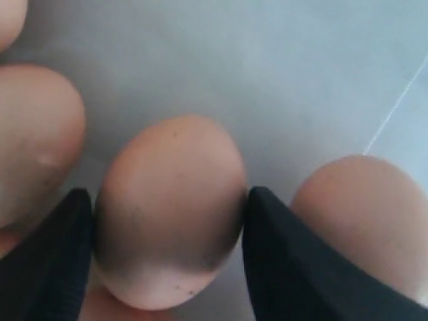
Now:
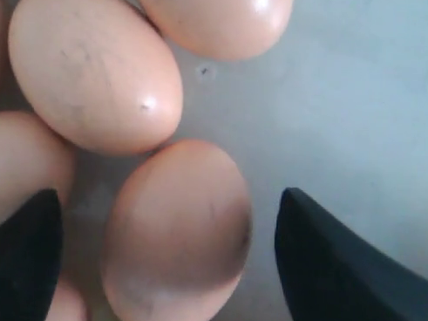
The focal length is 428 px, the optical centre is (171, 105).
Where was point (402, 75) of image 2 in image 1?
[257, 30]
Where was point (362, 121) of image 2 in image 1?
[212, 70]
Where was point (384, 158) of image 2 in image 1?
[226, 109]
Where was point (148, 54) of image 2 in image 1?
out of view
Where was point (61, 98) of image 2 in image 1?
out of view
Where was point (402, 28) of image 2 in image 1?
out of view
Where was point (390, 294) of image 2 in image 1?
on the gripper
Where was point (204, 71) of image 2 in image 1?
out of view
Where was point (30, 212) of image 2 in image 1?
on the gripper
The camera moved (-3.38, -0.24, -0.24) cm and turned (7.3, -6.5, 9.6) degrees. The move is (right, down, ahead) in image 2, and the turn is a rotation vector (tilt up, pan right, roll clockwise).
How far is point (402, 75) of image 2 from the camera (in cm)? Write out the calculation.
Same point in image 1: (257, 30)
Lens distortion: small
Without the rotation = (257, 30) rotated by (-7.3, 6.5, -9.6) degrees = (297, 66)
Parallax in x = 297 - 402 = -105 px
Pixels from centre = 297 - 171 = 126 px
Depth = (focal length · move right - pixels from centre · move ahead) / parallax = (428 · (-3.38) - 126 · (-0.24)) / (-105) = (-1446.64 - (-30.24)) / (-105) = -1416.4 / (-105) = 13.5 cm
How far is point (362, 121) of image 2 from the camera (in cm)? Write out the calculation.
Same point in image 1: (212, 70)
Lens distortion: small
Without the rotation = (212, 70) rotated by (-7.3, 6.5, -9.6) degrees = (259, 114)
Parallax in x = 259 - 362 = -103 px
Pixels from centre = 259 - 171 = 88 px
Depth = (focal length · move right - pixels from centre · move ahead) / parallax = (428 · (-3.38) - 88 · (-0.24)) / (-103) = (-1446.64 - (-21.12)) / (-103) = -1425.52 / (-103) = 13.8 cm
